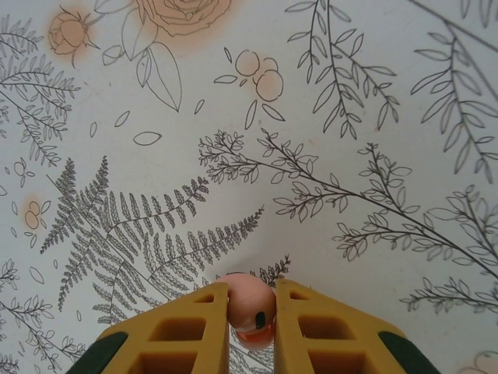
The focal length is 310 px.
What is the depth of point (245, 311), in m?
0.08
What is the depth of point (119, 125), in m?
0.12
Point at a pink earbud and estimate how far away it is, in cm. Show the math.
Location: (251, 299)
Endpoints: (241, 273), (263, 348)
Apparent size = √((263 - 241)² + (348 - 273)²) = 78 px
True size ≈ 2.3 cm
Depth = focal length · true size / apparent size = 310 · 2.3 / 78 = 9.1 cm
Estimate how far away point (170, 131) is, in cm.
11.1
